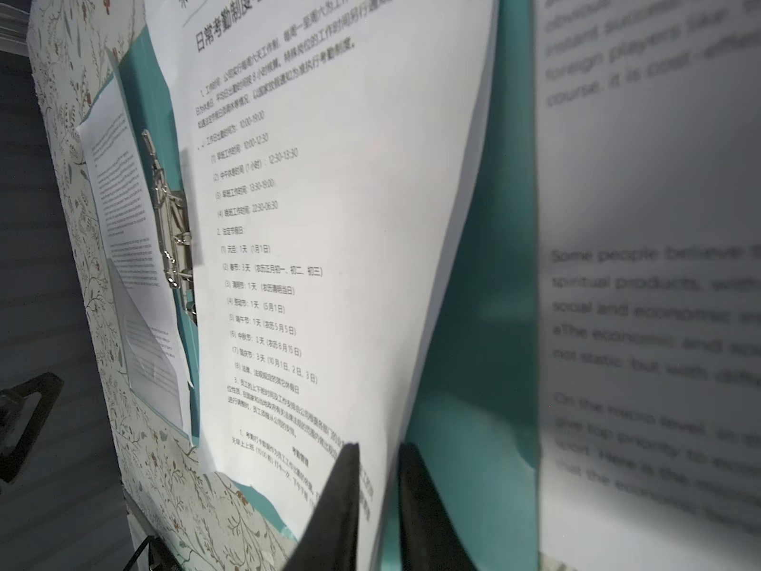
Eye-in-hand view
**If the metal clip at <175, 241> were moved to the opposite side of the gripper, would it then be to the left of the gripper from the camera's view?
A. no B. yes**
A. no

**Assuming grippers parked at each side edge of the image and the closer one picks things up, will the right gripper pick up the metal clip at <175, 241>?
A. yes B. no**
B. no

